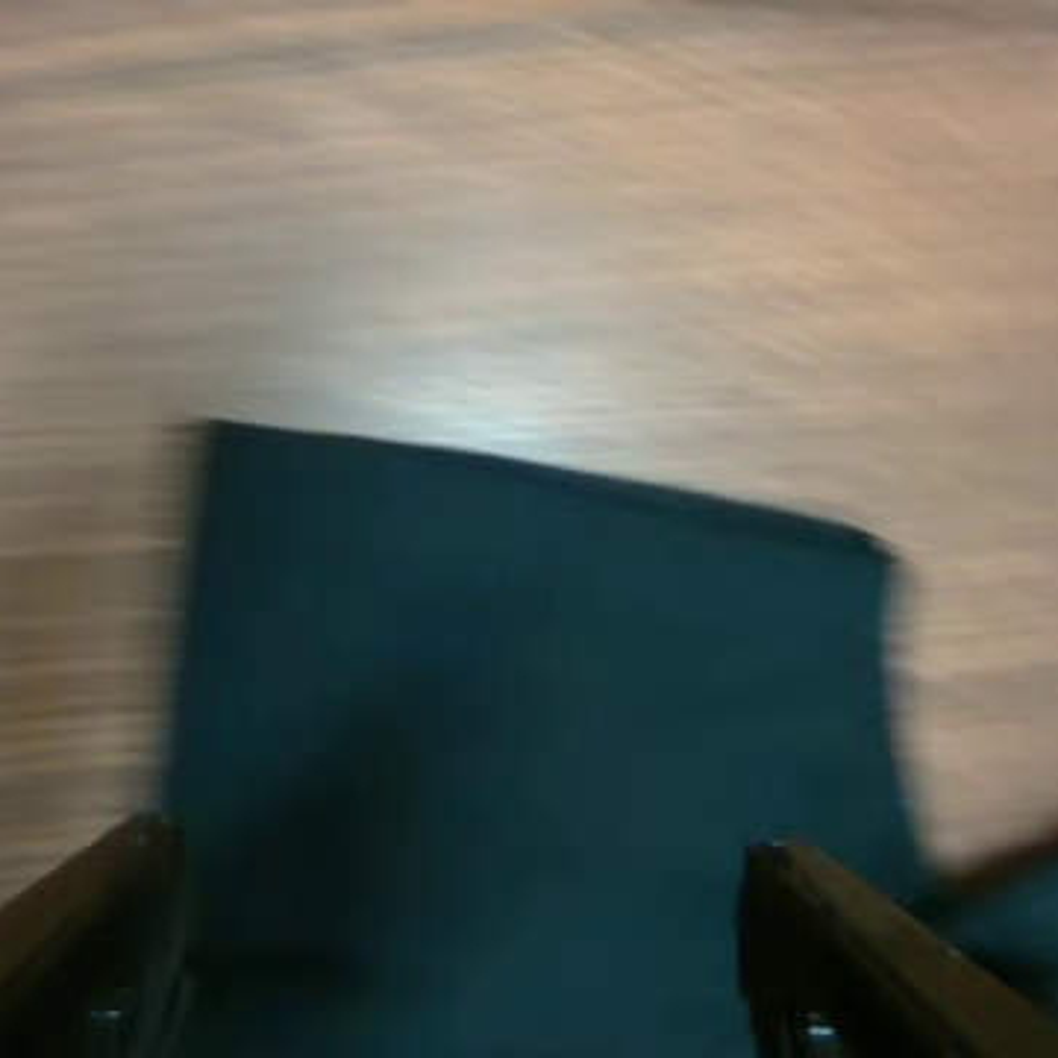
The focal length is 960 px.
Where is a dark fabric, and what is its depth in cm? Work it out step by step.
Location: (536, 665)
Opposite edges: (174, 740), (886, 740)
Size in the image = 886 - 174 = 712 px
Real size ≈ 15.7 cm
Distance = focal length × real size / size in the image = 960 × 15.7 / 712 = 21.2 cm
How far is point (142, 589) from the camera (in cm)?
18.8
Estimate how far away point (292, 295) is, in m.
0.20
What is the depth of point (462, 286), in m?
0.20
